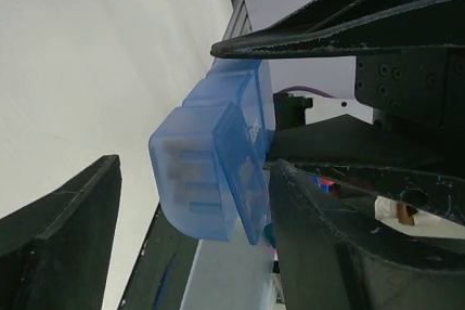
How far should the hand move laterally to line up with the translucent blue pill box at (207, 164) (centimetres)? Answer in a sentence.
Measured sideways from the fingers, the position of the translucent blue pill box at (207, 164) is 0.4 centimeters to the right.
